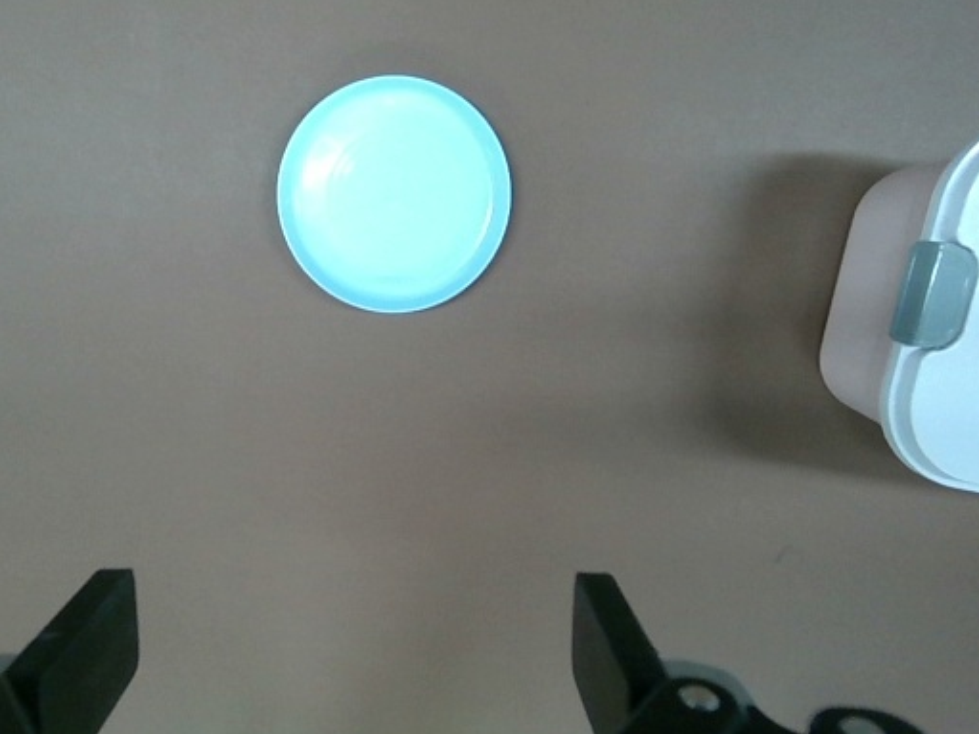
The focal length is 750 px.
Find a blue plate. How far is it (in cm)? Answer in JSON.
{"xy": [391, 190], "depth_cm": 60.0}
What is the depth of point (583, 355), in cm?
62.4
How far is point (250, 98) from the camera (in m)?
0.600
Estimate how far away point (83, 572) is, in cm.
66.8
